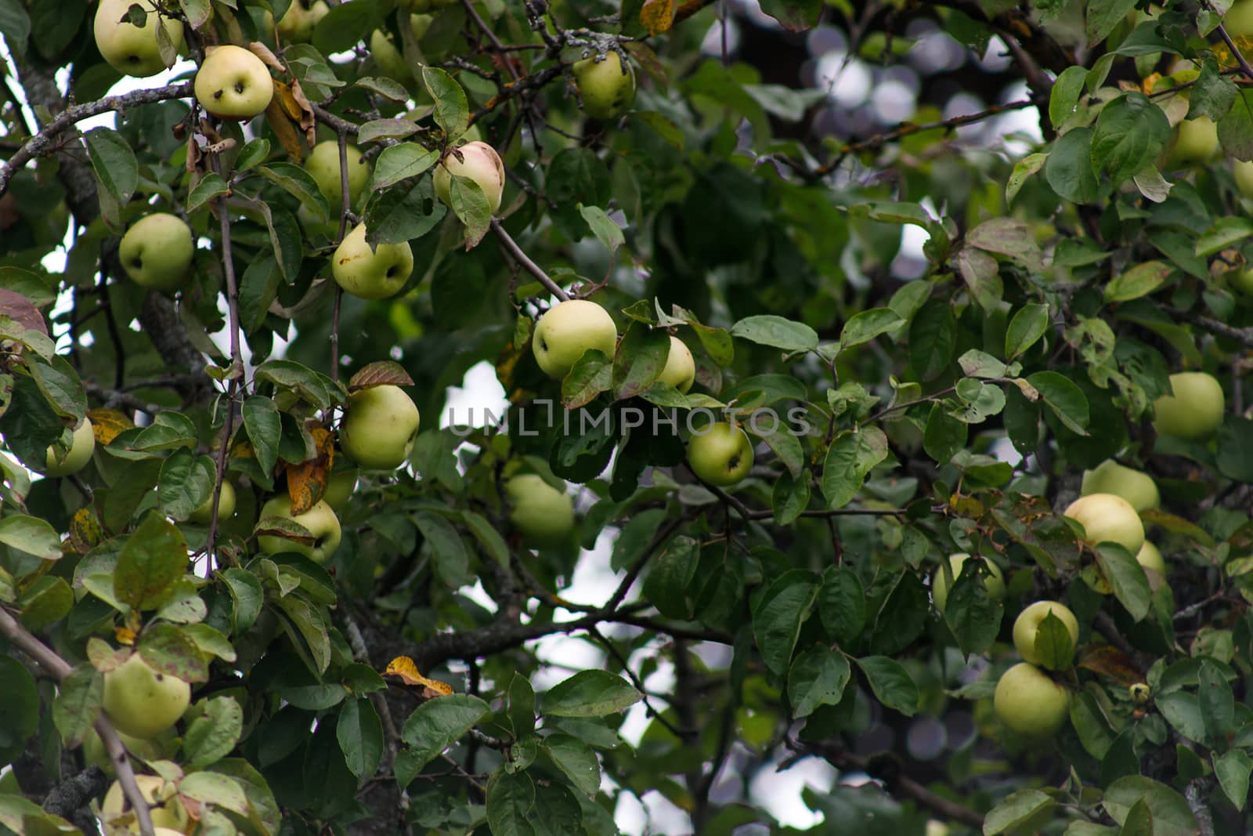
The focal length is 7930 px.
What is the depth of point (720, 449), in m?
6.190
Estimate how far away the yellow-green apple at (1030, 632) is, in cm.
641.5
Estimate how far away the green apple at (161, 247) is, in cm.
632.6
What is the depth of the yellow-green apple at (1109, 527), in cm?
642.2
